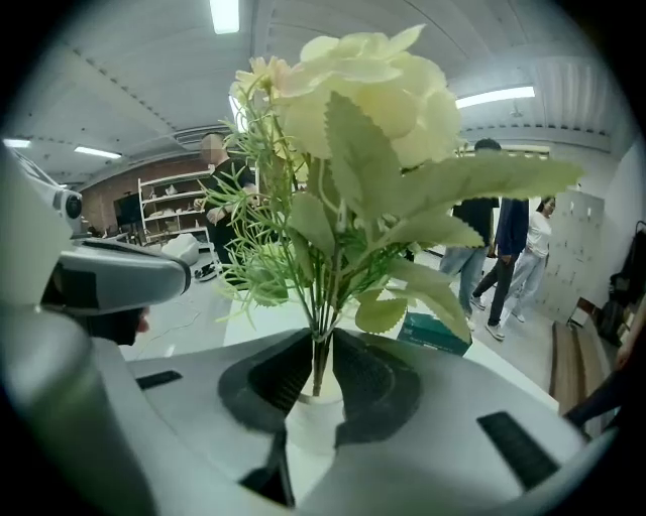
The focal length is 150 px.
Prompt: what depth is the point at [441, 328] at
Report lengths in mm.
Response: 253 millimeters

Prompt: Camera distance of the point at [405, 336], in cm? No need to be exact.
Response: 29 centimeters

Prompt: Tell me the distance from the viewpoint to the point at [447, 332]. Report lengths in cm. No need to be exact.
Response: 24 centimeters

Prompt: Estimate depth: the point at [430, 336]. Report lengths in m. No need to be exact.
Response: 0.25 meters

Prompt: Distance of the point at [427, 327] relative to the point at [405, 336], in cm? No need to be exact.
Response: 5 centimeters

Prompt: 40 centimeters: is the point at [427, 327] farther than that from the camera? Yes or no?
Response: No

